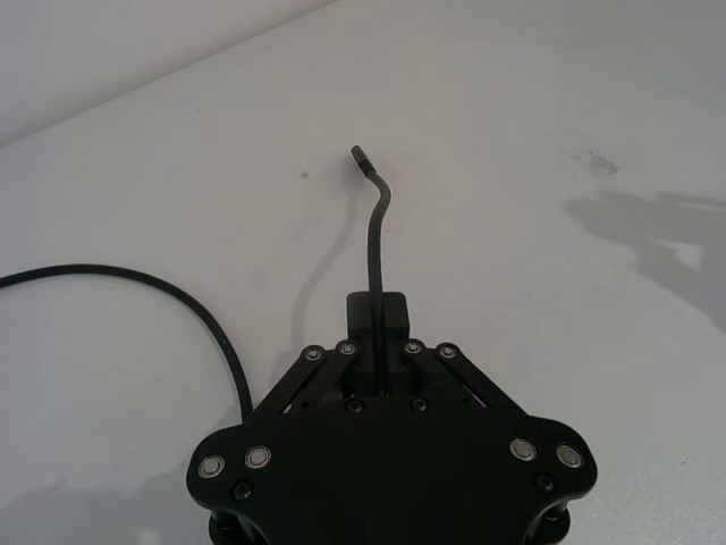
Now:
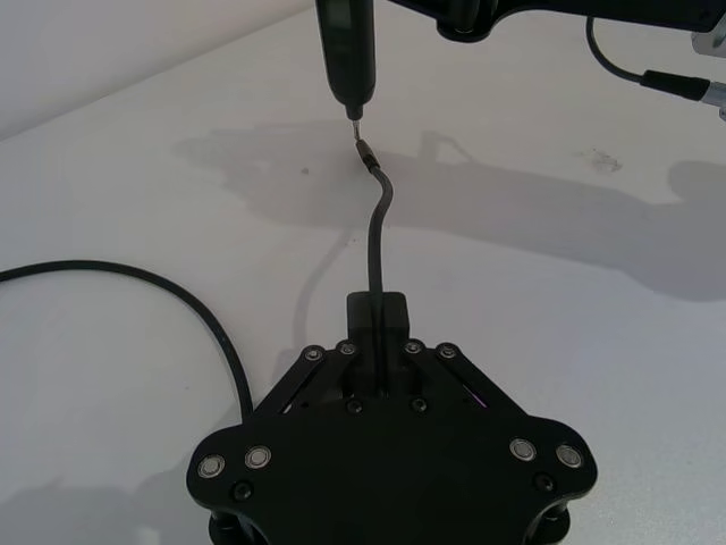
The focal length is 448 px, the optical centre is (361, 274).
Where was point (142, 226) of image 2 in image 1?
[142, 230]
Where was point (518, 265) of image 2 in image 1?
[515, 267]
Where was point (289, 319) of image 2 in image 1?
[288, 322]
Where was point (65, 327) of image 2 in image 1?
[66, 330]
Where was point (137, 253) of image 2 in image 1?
[138, 257]
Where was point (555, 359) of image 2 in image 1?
[551, 360]
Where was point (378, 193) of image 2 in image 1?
[375, 196]
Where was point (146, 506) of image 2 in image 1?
[146, 508]
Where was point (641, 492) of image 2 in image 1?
[637, 492]
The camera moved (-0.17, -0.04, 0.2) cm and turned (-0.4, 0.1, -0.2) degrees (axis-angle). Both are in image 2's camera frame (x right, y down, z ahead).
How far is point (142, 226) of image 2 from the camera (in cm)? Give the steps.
In image 1: (142, 230)
Lens distortion: small
Corrected for the turn = (142, 230) rotated by (0.4, -0.1, 0.2) degrees = (141, 226)
Disparity in x = 141 - 142 = -1 px, too small to triangulate
Depth by eye ≈ 27.8 cm
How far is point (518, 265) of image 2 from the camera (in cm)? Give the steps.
In image 1: (515, 267)
Lens distortion: small
Corrected for the turn = (515, 267) rotated by (0.4, -0.1, 0.2) degrees = (514, 264)
Disparity in x = 514 - 518 = -4 px, too small to triangulate
Depth by eye ≈ 25.1 cm
